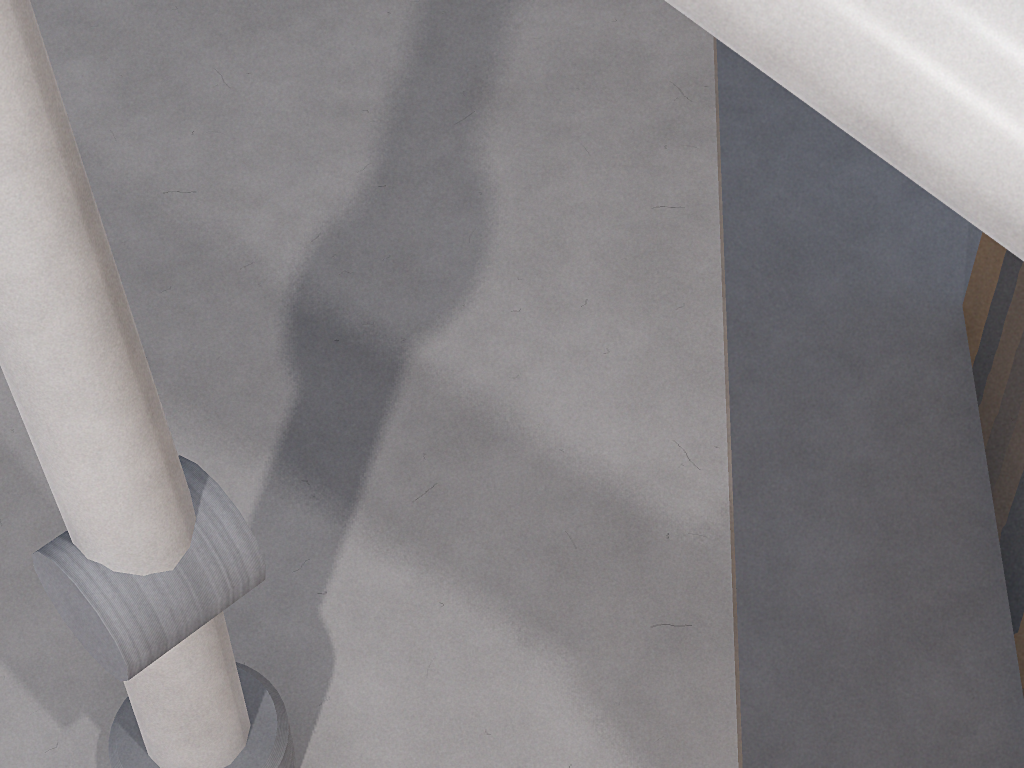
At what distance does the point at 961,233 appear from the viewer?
1.891 metres

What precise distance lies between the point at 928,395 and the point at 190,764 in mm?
1209

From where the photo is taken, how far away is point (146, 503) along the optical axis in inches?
21.89

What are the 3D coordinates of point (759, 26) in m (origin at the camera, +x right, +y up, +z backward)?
(0.041, 0.059, -0.287)

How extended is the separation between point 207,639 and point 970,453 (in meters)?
1.210

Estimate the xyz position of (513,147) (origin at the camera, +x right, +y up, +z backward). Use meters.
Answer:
(0.001, 0.130, -0.961)

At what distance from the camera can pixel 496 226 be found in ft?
3.022

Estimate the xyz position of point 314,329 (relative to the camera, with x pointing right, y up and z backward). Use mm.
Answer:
(-99, 27, -874)

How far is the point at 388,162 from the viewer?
95.4cm

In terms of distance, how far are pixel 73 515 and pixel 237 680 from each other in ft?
0.425

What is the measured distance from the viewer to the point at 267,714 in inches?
27.29

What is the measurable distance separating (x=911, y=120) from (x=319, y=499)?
0.553 m

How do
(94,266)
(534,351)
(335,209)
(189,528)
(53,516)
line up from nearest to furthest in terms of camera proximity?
(94,266)
(189,528)
(53,516)
(534,351)
(335,209)

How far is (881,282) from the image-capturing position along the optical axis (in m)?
1.844

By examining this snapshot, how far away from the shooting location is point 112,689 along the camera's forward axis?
2.432ft

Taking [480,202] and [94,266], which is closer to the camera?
[94,266]

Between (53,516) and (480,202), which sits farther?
(480,202)

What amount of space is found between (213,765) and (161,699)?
5.5cm

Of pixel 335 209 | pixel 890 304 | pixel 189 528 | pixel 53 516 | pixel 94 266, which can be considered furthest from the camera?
pixel 890 304

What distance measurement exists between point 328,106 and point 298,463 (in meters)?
0.254

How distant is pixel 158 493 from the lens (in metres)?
0.559

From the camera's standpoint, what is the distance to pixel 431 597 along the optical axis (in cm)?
77.0

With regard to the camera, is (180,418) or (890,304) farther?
(890,304)
